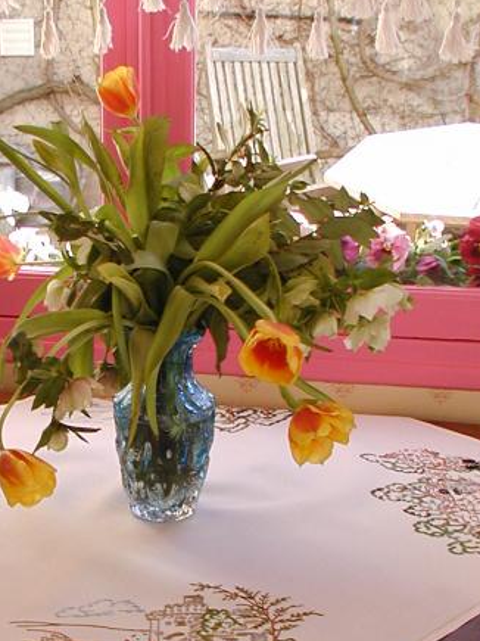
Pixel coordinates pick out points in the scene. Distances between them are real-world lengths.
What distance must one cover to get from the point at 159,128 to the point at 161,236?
0.13 meters

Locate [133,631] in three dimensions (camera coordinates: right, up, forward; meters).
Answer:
(-0.10, -0.30, 1.14)

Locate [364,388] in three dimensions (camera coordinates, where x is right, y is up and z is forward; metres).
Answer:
(0.19, -0.10, 1.84)

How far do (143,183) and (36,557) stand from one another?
426 mm

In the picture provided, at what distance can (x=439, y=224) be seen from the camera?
71.7 inches

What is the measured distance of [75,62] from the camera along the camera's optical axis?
5.96 ft

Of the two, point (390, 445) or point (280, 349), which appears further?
point (390, 445)

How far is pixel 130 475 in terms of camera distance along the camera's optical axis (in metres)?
1.37

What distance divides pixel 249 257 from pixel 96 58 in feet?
2.23

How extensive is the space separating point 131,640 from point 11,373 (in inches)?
34.0

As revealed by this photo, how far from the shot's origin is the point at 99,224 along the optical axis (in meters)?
1.31

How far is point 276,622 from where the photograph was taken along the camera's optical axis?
1.16 m

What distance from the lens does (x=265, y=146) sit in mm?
1769

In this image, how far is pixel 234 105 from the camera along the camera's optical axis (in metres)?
1.78

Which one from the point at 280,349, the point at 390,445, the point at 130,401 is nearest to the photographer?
the point at 280,349

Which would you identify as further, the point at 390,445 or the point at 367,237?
the point at 390,445

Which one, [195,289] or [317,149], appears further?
[317,149]

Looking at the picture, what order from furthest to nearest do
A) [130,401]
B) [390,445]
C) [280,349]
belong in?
[390,445], [130,401], [280,349]

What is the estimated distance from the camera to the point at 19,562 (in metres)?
1.27

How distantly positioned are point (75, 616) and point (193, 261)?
0.39 m

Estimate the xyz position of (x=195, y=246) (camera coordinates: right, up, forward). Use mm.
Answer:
(-50, 80, 1314)

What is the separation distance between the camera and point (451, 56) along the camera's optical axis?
1.60 m

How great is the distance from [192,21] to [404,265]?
1.53 feet
